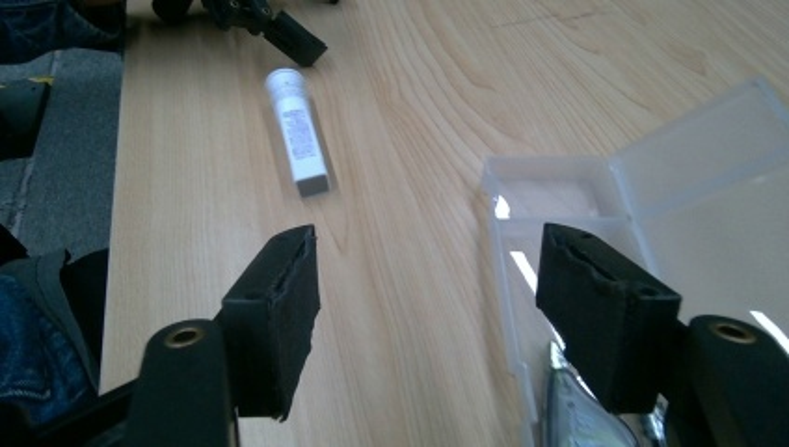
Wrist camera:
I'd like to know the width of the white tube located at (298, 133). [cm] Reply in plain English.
The true width of the white tube located at (298, 133) is 2.0 cm.
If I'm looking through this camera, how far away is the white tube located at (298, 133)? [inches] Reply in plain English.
The depth of the white tube located at (298, 133) is 9.5 in.
